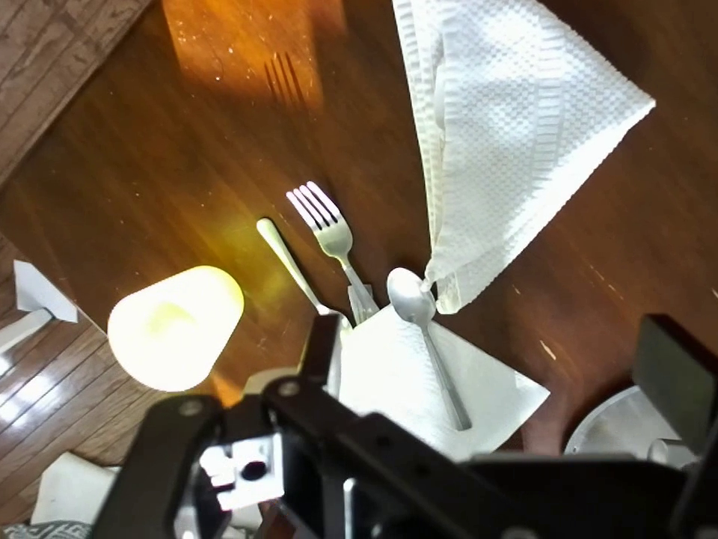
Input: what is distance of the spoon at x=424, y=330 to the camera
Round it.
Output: 0.44 m.
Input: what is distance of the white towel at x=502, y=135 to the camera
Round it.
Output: 0.35 m.
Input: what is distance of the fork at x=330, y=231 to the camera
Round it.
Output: 0.42 m.
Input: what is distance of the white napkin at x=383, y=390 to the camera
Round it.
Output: 0.47 m.
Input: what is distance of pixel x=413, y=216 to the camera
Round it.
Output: 0.41 m.
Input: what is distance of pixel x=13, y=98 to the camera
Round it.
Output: 1.27 m.
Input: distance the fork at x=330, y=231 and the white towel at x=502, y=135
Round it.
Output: 0.15 m.
